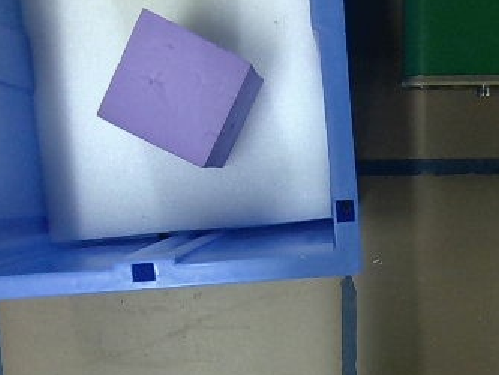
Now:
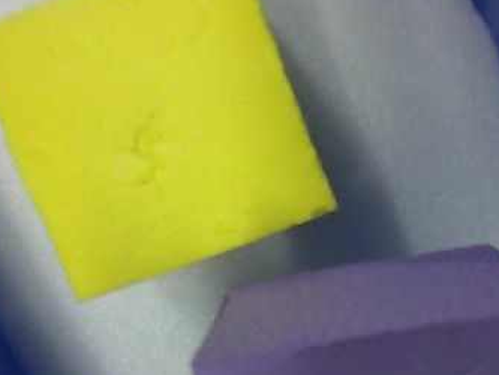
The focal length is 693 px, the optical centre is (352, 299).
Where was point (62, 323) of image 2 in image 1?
out of view
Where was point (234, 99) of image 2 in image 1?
out of view
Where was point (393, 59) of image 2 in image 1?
out of view
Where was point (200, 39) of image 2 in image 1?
out of view
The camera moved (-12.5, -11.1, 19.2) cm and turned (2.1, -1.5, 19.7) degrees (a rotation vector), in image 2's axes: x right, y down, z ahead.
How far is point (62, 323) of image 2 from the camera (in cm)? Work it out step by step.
Match in image 1: out of view, so can't triangulate
Depth by eye: about 21.5 cm
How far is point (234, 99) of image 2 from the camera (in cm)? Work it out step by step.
Match in image 1: out of view, so can't triangulate
Depth by eye: about 14.5 cm
